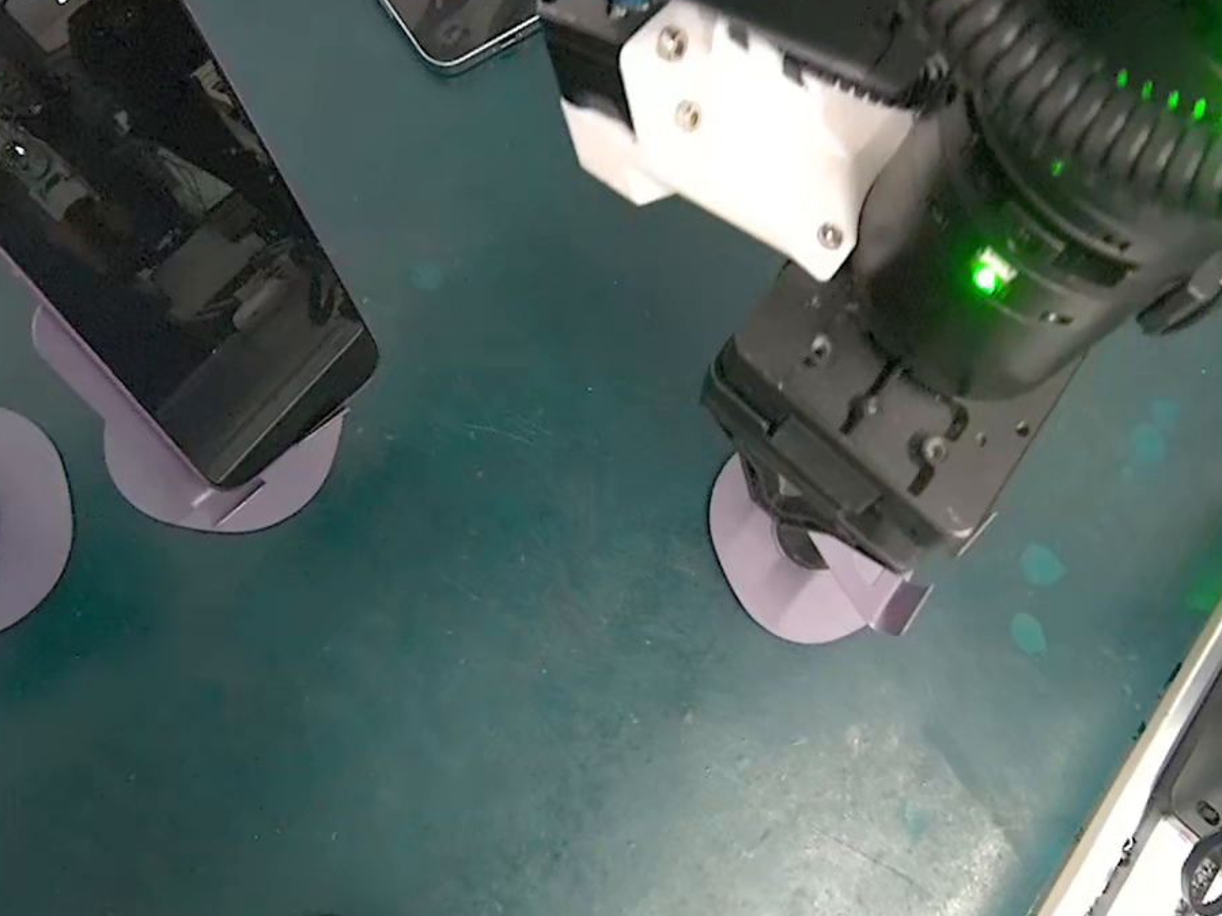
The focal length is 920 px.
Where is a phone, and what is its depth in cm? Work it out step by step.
Position in the image: (42, 71)
Edges: (19, 272), (241, 100)
Apparent span = sqrt((241 - 19)**2 + (272 - 100)**2) = 281 px
Actual span ~ 7.0 cm
Distance from the camera = focal length * actual span / apparent span = 920 * 7.0 / 281 = 22.9 cm
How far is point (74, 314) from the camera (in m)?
0.243
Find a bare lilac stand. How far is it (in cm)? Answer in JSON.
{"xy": [858, 597], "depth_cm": 30.5}
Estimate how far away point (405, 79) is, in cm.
39.6
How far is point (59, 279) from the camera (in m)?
0.236
